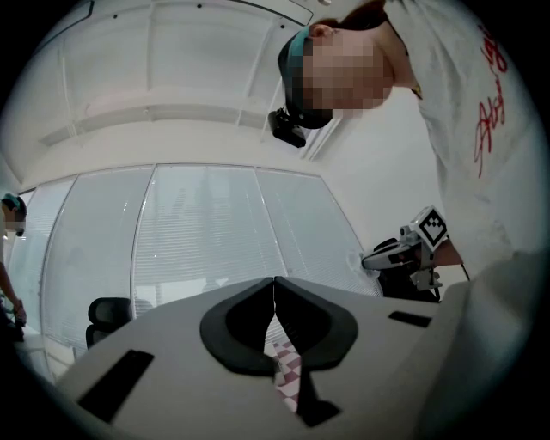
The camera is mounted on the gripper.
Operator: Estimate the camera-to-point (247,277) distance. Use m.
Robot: approx. 0.85 meters
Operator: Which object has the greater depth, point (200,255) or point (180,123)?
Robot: point (180,123)
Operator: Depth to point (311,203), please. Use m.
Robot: approx. 1.53 meters
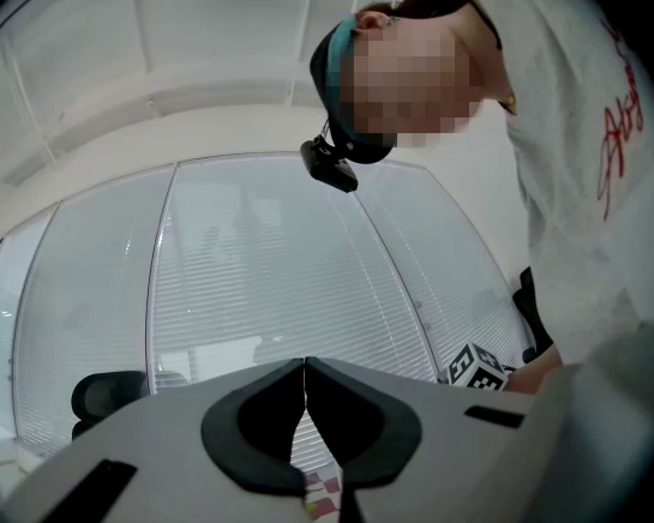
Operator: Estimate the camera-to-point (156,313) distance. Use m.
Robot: approx. 0.48 meters
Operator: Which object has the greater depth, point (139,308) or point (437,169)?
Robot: point (437,169)
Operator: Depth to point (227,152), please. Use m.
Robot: approx. 1.03 meters
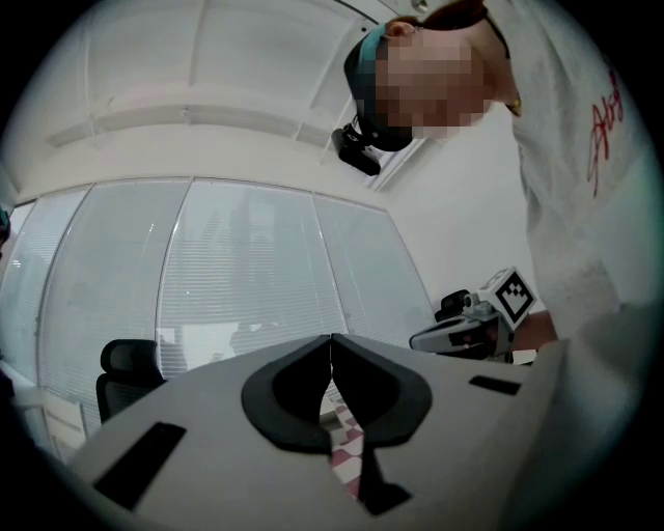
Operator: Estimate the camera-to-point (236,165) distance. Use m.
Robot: approx. 1.20 meters
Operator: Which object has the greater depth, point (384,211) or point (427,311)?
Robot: point (384,211)
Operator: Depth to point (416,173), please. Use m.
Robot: approx. 1.85 meters
